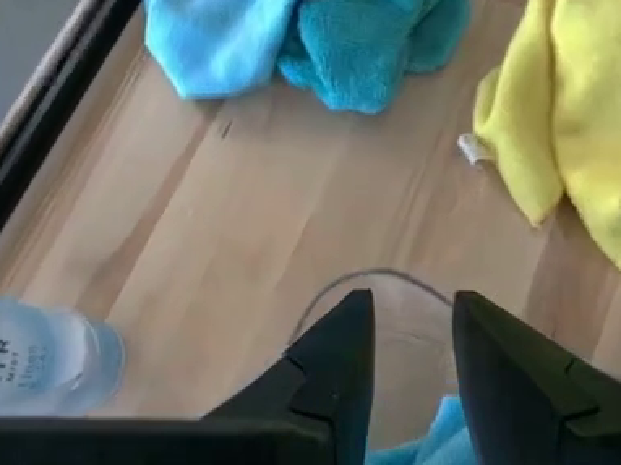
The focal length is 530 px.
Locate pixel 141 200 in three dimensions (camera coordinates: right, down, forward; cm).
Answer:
(-10.6, -2.1, 34.9)

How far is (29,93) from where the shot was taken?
37.6 cm

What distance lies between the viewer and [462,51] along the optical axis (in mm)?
333

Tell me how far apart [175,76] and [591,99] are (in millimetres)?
253

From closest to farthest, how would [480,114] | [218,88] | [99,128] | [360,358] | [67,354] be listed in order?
[360,358], [67,354], [480,114], [218,88], [99,128]

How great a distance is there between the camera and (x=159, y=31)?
1.122 feet

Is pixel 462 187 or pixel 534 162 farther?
pixel 462 187

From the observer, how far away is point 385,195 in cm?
31.7

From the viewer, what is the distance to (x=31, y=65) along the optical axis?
1.52 metres

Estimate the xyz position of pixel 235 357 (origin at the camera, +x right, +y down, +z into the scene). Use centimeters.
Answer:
(-4.2, 7.2, 31.0)

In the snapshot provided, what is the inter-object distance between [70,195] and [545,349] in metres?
0.35

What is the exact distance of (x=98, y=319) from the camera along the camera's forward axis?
0.33 meters

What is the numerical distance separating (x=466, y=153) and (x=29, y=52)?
1.58 metres

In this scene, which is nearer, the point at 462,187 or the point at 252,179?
the point at 462,187

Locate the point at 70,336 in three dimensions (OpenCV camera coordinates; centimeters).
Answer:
(-11.8, 5.2, 27.6)

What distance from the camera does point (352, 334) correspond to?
82mm

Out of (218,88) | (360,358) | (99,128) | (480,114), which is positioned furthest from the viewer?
(99,128)

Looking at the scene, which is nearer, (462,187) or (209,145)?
(462,187)

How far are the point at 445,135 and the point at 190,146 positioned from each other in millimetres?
164

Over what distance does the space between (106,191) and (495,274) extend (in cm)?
25.1

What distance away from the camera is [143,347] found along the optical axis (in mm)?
323

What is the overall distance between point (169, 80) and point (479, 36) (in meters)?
0.21

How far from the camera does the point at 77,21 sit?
15.09 inches
